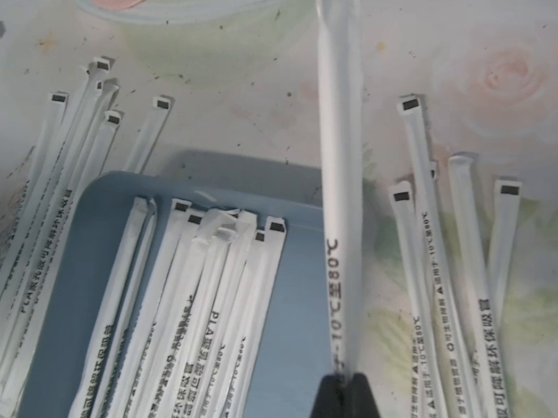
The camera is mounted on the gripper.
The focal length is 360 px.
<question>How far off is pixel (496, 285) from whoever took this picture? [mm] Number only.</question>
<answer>201</answer>
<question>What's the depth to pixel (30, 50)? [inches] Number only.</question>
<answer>14.3</answer>
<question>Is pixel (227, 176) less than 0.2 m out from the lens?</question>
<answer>No</answer>
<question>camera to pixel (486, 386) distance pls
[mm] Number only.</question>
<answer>191</answer>
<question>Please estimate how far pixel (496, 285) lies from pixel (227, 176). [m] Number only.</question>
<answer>0.195</answer>
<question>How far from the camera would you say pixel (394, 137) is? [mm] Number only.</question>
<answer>235</answer>
